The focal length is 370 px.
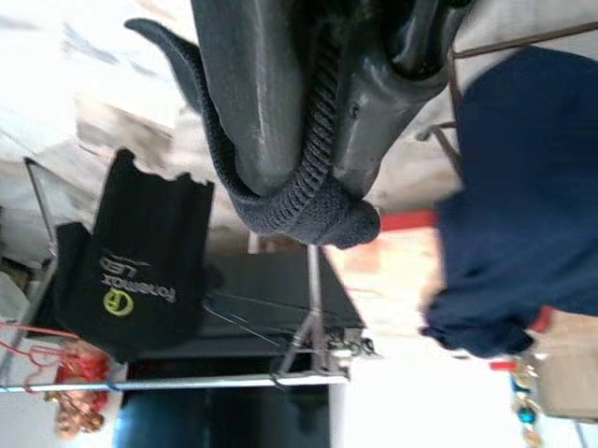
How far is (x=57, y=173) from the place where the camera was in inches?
56.53

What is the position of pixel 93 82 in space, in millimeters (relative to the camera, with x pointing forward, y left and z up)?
(1060, 594, 427)

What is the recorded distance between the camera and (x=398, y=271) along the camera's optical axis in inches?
18.47

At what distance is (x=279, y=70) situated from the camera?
76mm

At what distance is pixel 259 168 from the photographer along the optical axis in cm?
7.1

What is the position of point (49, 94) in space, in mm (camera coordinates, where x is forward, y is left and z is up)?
(1099, 749, 407)

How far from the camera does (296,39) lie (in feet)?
0.242

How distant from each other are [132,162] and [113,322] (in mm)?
543

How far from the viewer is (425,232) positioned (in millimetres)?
378

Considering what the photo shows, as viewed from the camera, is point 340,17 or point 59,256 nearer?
point 340,17

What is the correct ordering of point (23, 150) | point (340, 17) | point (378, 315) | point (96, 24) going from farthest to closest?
1. point (23, 150)
2. point (96, 24)
3. point (378, 315)
4. point (340, 17)

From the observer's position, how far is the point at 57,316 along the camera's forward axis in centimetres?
96.7

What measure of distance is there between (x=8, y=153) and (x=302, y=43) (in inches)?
65.85

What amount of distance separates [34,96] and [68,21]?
1.067 feet

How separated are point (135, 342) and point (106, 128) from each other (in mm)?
702

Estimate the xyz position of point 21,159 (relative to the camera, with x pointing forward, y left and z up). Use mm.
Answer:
(1366, 1039, 265)

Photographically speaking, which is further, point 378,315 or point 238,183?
point 378,315

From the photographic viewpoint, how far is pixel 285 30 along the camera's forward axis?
0.071m

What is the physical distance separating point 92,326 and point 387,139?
111.7 cm

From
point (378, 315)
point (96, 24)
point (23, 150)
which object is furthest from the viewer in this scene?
point (23, 150)

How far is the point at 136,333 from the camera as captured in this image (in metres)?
1.032

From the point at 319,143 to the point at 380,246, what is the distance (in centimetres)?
36.2

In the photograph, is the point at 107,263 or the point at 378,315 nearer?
the point at 378,315
